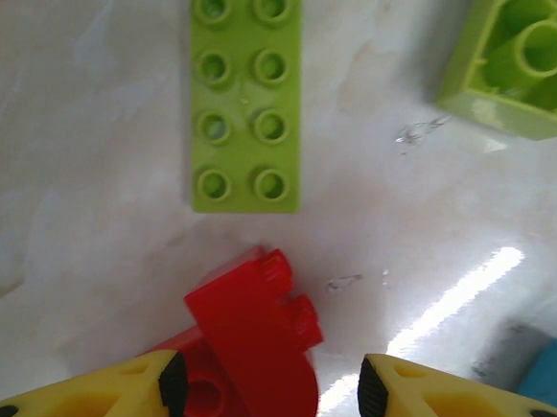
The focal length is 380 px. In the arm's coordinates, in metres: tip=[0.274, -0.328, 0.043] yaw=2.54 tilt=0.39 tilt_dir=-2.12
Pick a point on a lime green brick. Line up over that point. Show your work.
Lime green brick: pixel (244, 105)
Where the gripper would land: (272, 370)
Offset right in the image ≈ -0.009 m
Offset up in the image ≈ 0.069 m
Image right, in the arm's axes = (cos(yaw), sin(yaw)) = (cos(2.54), sin(2.54)) = (-0.824, 0.566)
Image up, in the arm's axes = (-sin(yaw), cos(yaw)) = (-0.566, -0.824)
Move = offset right × image right + offset up × image up = -0.009 × (-0.824, 0.566) + 0.069 × (-0.566, -0.824) = (-0.032, -0.062) m
New position = tip + move = (0.274, -0.328) + (-0.032, -0.062) = (0.242, -0.390) m
Length of the move = √((-0.032)² + (-0.062)²) = 0.070 m
Already lined up (within 0.02 m)? 0.070 ≥ 0.02, so no
